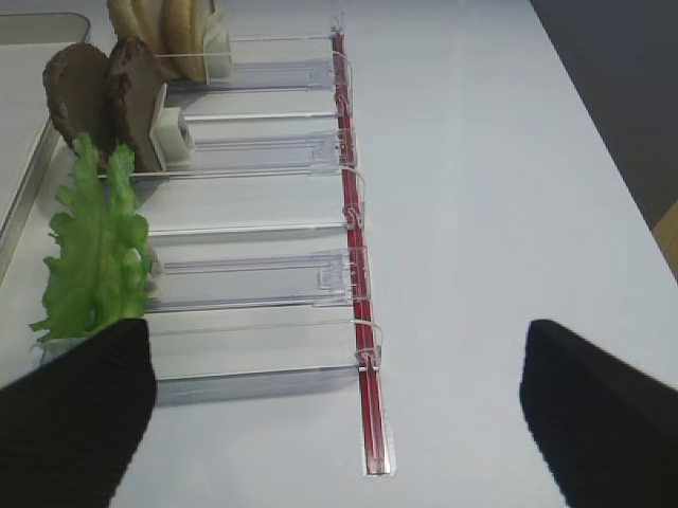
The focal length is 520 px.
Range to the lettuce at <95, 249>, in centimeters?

25.2 centimeters or so.

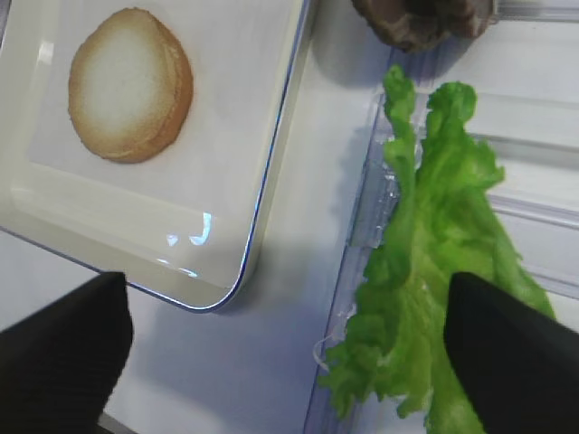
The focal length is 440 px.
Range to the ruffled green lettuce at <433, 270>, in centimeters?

12.9 centimeters or so.

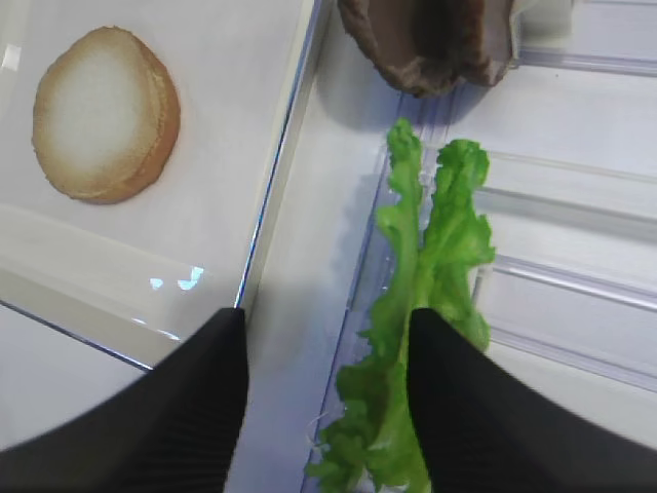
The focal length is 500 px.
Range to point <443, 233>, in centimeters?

12.4 centimeters or so.

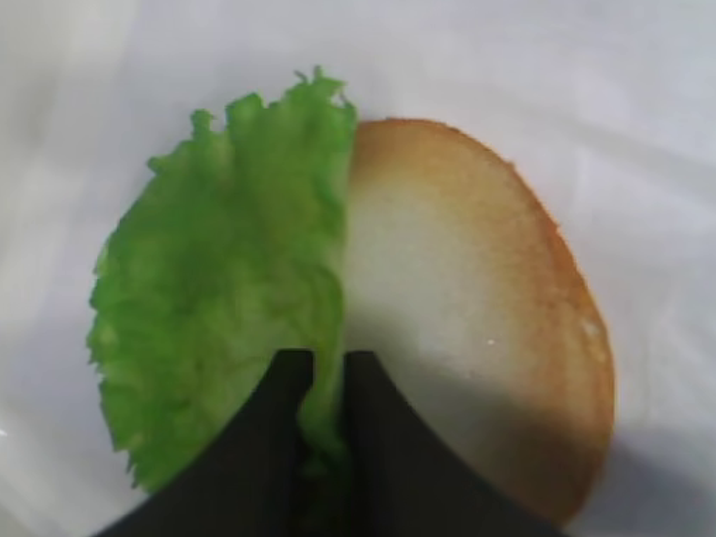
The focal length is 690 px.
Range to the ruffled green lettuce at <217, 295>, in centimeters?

14.6 centimeters or so.

